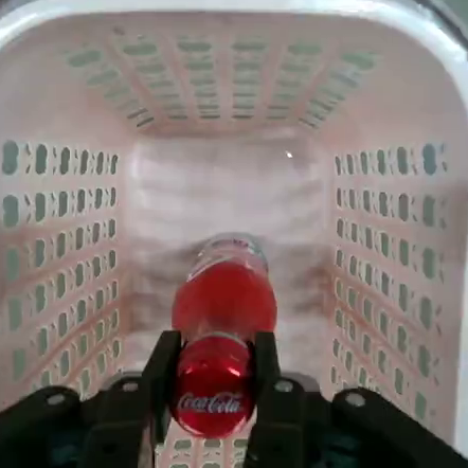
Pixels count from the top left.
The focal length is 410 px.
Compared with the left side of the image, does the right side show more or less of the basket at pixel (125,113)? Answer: Less
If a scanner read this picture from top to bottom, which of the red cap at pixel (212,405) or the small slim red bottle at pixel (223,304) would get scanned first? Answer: The small slim red bottle
